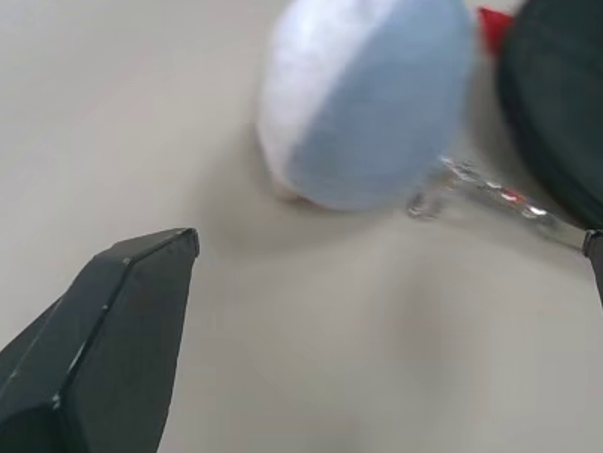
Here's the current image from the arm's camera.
Distance from the spot at x=513, y=9 to the spot at x=570, y=72?
[A] 12.8 centimetres
[B] 5.8 centimetres
Answer: [B]
How far does the spot at x=128, y=293 lie from the point of view of this shot?
[A] 7.5 centimetres
[B] 16.6 centimetres
Answer: [A]
What's the depth of the spot at x=570, y=72 in this frame?
[A] 14.2 centimetres
[B] 20.5 centimetres
Answer: [B]
What's the as-the-crow-flies distance from the spot at x=84, y=327 to the spot at x=560, y=144?
[A] 16.4 centimetres
[B] 7.5 centimetres
[C] 24.3 centimetres
[D] 11.1 centimetres
Answer: [A]
does the camera sit more than 9.1 centimetres from the spot at x=84, y=327
[A] Yes
[B] No
Answer: [B]
the spot at x=326, y=47 further from lens than the spot at x=513, y=9
[A] No
[B] Yes
Answer: [A]
How far into the scene is the spot at x=420, y=152, counting from the camera?
[A] 36.7 centimetres
[B] 19.1 centimetres
Answer: [B]
